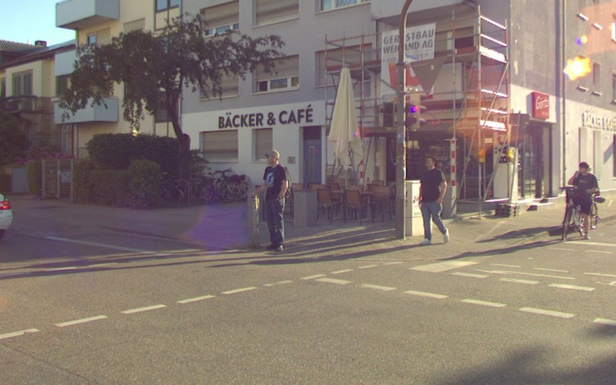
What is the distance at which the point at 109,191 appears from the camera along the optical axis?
19.7 meters

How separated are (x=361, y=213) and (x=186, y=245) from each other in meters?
4.85

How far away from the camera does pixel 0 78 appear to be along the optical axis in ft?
134

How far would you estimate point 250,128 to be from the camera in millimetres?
25297

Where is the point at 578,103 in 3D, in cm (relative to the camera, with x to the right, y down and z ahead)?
(1063, -342, 2375)

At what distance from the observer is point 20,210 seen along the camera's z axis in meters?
11.2

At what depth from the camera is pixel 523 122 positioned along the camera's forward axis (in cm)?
1730

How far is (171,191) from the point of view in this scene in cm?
1944

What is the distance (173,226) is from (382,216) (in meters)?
5.36

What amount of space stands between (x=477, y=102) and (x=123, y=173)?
448 inches

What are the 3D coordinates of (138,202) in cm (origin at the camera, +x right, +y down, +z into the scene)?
(-537, 31, 1859)

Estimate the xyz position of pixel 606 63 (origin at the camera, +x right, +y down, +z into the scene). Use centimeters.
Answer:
(1333, -565, 2697)

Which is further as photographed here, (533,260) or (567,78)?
(567,78)

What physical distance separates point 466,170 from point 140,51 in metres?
10.8

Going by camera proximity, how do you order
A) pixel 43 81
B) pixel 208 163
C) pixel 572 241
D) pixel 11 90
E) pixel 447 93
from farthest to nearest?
pixel 11 90, pixel 43 81, pixel 208 163, pixel 447 93, pixel 572 241

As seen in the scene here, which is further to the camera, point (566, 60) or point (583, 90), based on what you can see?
point (583, 90)

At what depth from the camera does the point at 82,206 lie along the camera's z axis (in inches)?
757

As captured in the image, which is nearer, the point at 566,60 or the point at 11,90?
the point at 566,60

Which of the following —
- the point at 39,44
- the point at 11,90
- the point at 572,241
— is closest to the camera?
the point at 572,241

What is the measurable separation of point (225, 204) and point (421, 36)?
8250 millimetres

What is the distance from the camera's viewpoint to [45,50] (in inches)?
1543

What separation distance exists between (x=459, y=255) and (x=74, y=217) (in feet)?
35.0

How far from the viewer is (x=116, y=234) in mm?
13018
